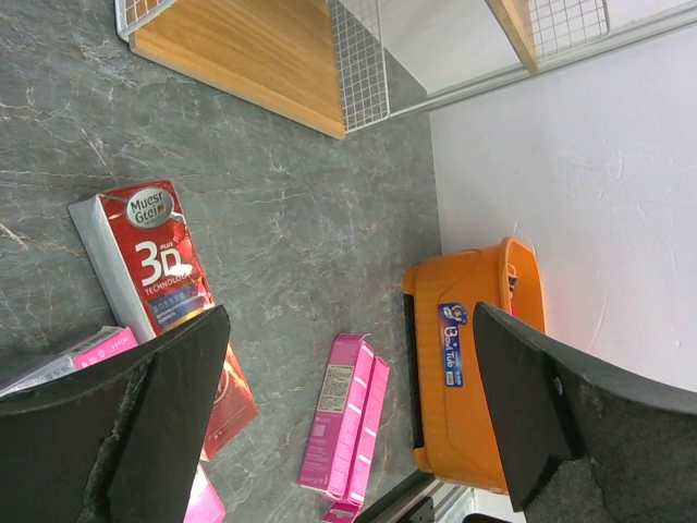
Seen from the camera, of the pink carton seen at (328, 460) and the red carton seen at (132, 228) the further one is the pink carton.
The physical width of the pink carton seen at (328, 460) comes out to 0.050 m.
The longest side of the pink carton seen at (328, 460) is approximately 0.169 m.
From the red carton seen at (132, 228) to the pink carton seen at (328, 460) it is 0.292 m.
